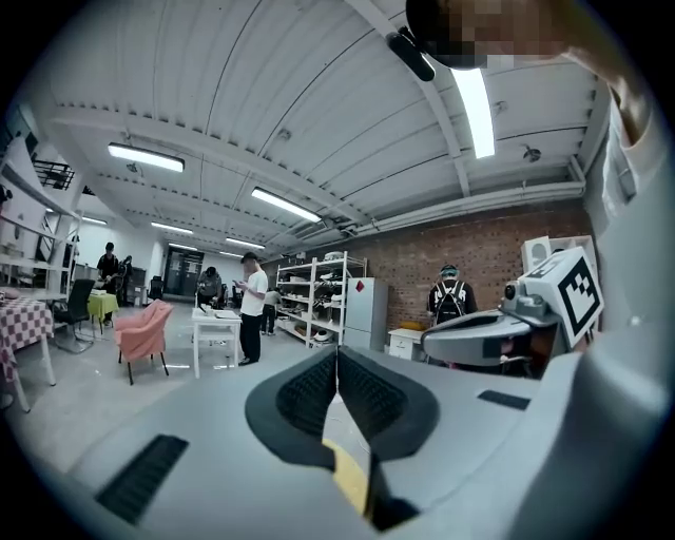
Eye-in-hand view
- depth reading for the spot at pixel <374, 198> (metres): 2.63
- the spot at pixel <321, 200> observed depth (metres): 2.48
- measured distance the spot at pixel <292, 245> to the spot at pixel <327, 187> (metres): 3.49
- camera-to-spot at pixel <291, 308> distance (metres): 4.33
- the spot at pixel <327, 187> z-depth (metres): 2.43
